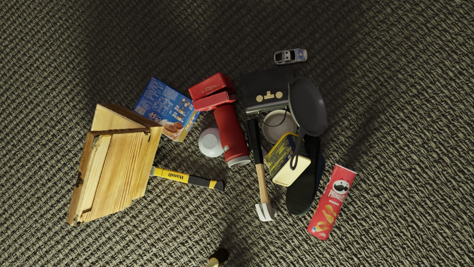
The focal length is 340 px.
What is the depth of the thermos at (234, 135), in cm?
114.3
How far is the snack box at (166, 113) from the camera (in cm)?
121.7
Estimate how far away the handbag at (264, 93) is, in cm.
110.1
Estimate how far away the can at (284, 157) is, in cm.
105.6
